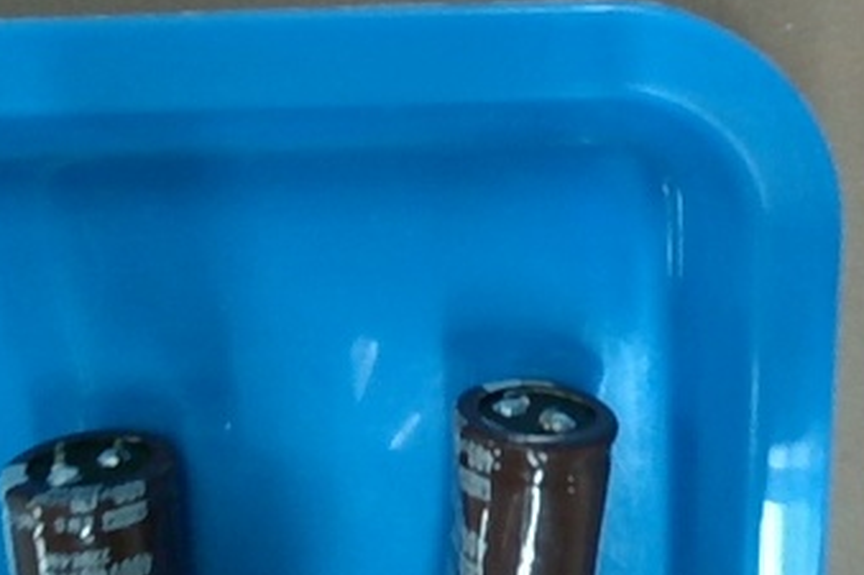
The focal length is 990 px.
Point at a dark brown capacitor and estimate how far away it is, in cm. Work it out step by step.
Position in the image: (530, 438)
Endpoints: (452, 557), (595, 568)
Size in the image = √((595 − 452)² + (568 − 557)²) = 143 px
True size ≈ 2.5 cm
Depth = focal length × true size ÷ size in the image = 990 × 2.5 ÷ 143 = 17.3 cm
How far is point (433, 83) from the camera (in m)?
0.145
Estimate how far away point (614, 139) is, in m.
0.175
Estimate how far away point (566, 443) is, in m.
0.164
